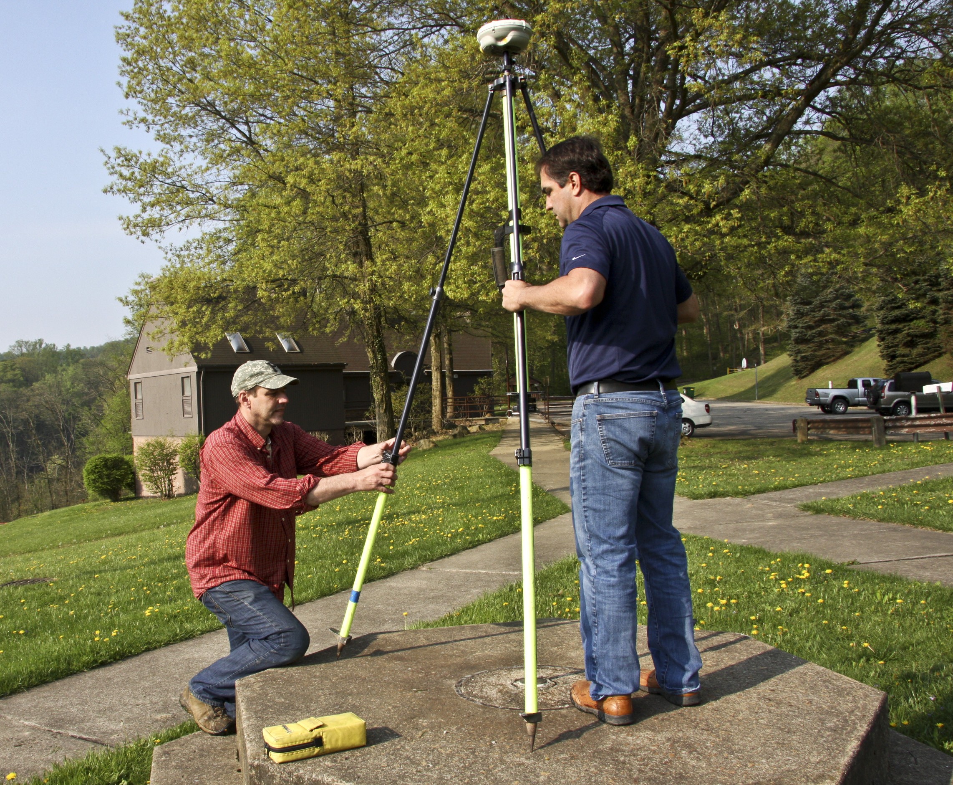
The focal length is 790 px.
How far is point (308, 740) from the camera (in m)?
2.66
